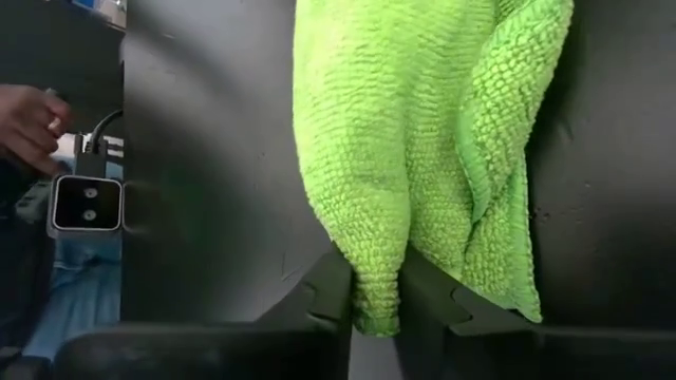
1. How far away does pixel (x=391, y=55) sit from the point where this was shot?
approx. 0.085 m
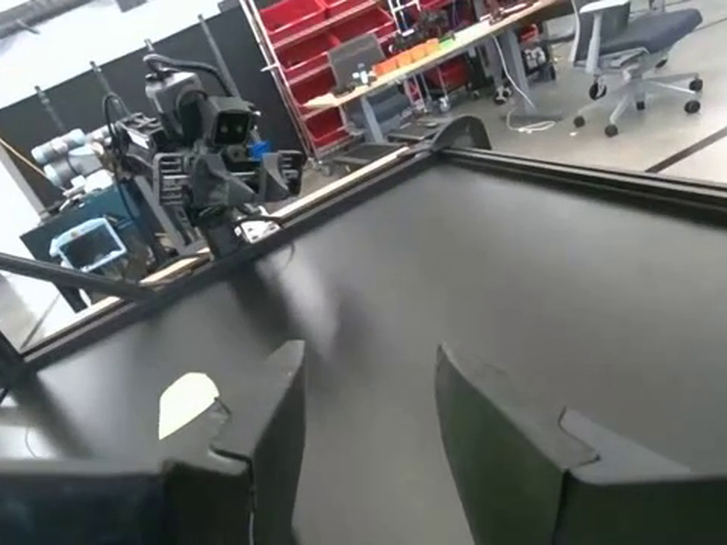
2. How far away does pixel (x=76, y=217) sit from the point where this was shot?
approx. 2.264 m
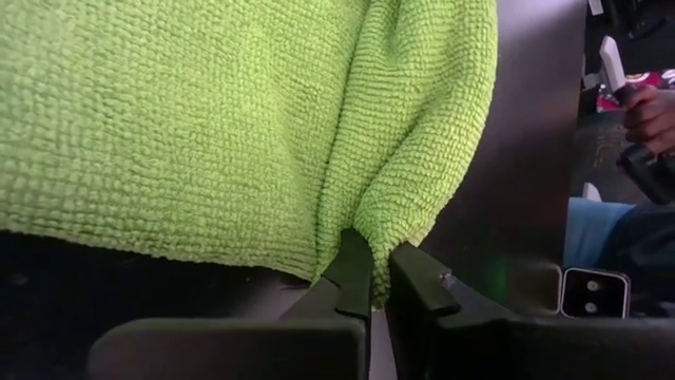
3. How far away does pixel (x=168, y=179) sit from the point where this was shot?
approx. 0.082 m
